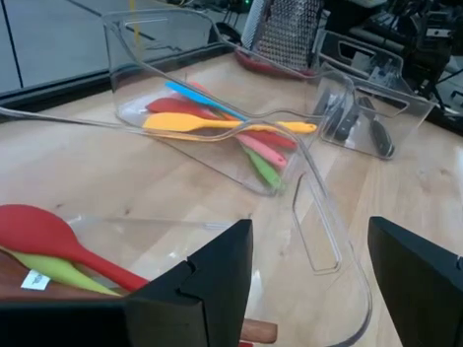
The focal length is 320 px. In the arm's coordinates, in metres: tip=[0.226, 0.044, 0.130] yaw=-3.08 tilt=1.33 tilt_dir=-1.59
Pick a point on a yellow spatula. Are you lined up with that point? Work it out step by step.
Yellow spatula: pixel (173, 121)
Spot straight below the gripper: below the image
Gap right in the image ≈ -0.103 m
Gap up in the image ≈ 0.268 m
Image right, in the arm's axes = (cos(yaw), sin(yaw)) = (cos(-3.08), sin(-3.08)) = (-0.998, -0.062)
Image up, in the arm's axes = (-sin(yaw), cos(yaw)) = (0.062, -0.998)
Move = gap right * image right + gap up * image up = -0.103 * (-0.998, -0.062) + 0.268 * (0.062, -0.998) = (0.119, -0.261) m
Goal = tip + move = (0.226, 0.044) + (0.119, -0.261) = (0.345, -0.217) m
Length of the move = sqrt(0.119^2 + (-0.261)^2) = 0.287 m
Lined up (within 0.02 m)? 0.287 >= 0.02, so no
